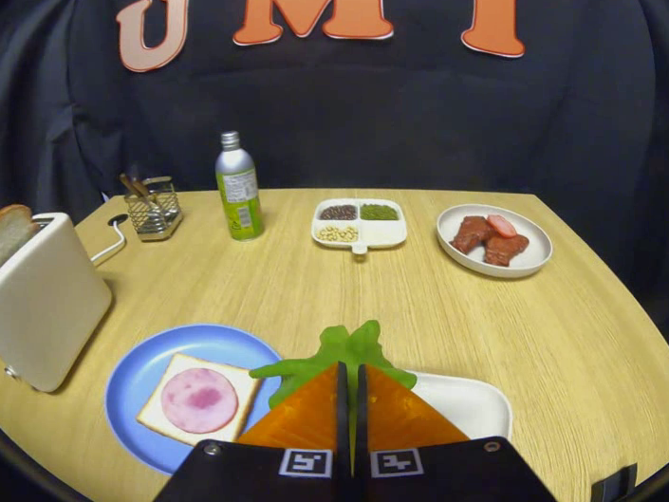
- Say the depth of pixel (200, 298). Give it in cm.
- It's 38.2cm away.
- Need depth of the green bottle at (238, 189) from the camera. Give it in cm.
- I'd say 45.1cm.
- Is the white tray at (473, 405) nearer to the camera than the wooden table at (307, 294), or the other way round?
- I'd say the white tray.
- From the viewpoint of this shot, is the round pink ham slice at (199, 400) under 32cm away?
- yes
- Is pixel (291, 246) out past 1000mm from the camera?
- no
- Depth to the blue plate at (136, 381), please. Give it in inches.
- Close to 9.5in.
